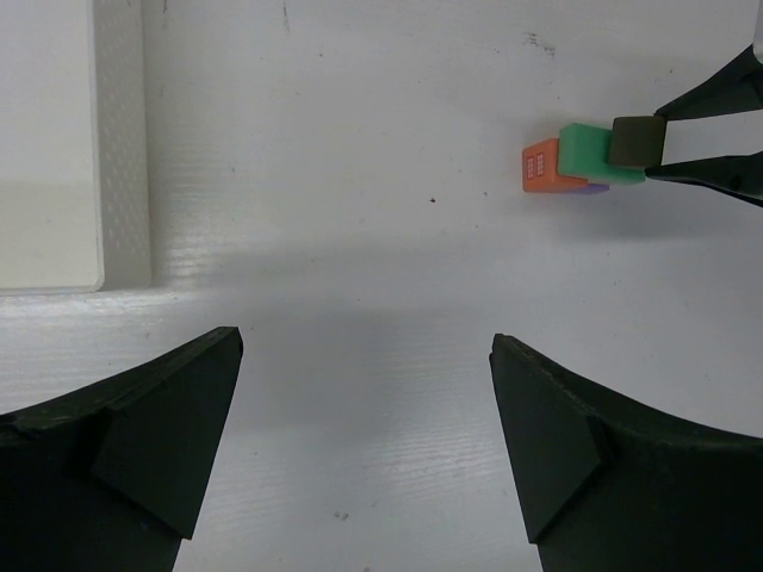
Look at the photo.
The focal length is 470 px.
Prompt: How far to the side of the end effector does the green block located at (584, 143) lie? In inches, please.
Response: right 5 inches

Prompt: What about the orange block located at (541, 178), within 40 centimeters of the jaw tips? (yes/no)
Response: yes

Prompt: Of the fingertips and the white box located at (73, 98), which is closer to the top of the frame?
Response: the white box located at (73, 98)

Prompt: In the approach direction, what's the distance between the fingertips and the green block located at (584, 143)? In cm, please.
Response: around 17 centimeters

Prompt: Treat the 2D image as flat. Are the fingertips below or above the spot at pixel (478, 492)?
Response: above

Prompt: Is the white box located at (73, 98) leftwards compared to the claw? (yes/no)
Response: yes

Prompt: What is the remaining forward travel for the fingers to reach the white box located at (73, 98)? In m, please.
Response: around 0.14 meters

